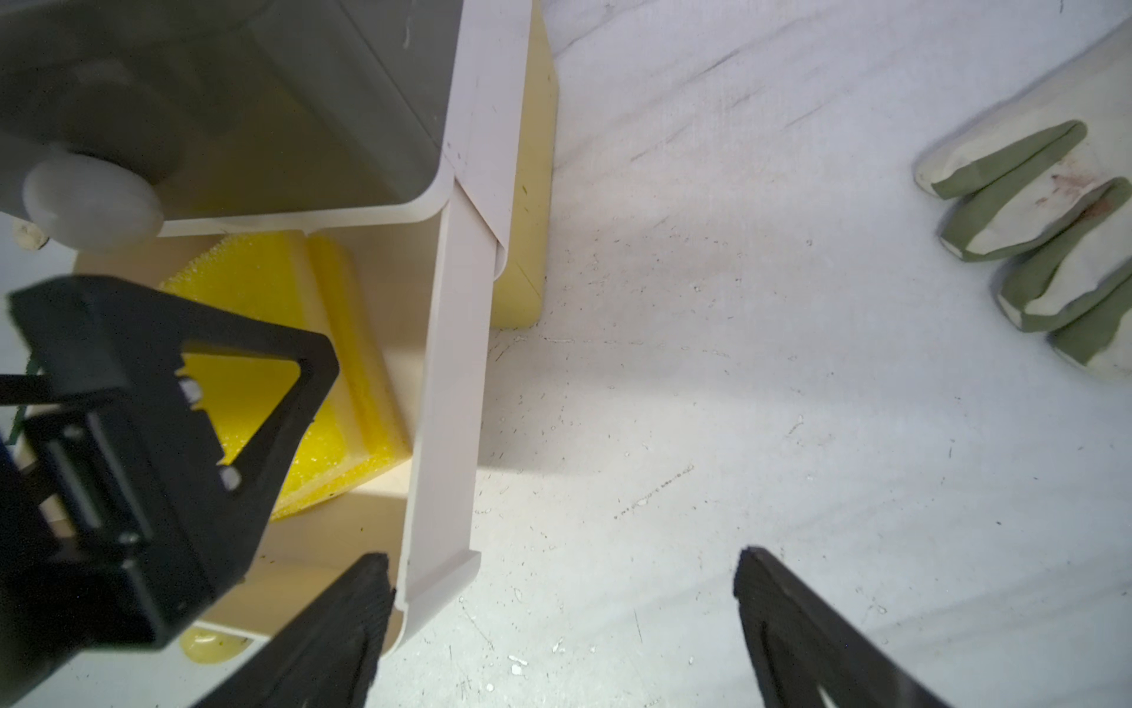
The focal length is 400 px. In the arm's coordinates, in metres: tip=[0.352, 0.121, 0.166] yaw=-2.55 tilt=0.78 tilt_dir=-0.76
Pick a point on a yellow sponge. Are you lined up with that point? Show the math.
Yellow sponge: pixel (280, 278)
Where the gripper would land if lowered vertically: (615, 515)
Error right in the image: about -0.132 m
Error up in the image: about 0.097 m
Image right, in the arm's axes = (cos(yaw), sin(yaw)) = (cos(-2.55), sin(-2.55)) = (-0.830, -0.558)
Image up, in the arm's axes = (-sin(yaw), cos(yaw)) = (0.558, -0.830)
Move = error right * image right + error up * image up = -0.132 * (-0.830, -0.558) + 0.097 * (0.558, -0.830) = (0.164, -0.007) m
Goal = tip + move = (0.352, 0.121) + (0.164, -0.007) = (0.516, 0.114) m
Length of the move = sqrt(0.164^2 + (-0.007)^2) = 0.164 m
Lined up (within 0.02 m)? 0.164 >= 0.02, so no
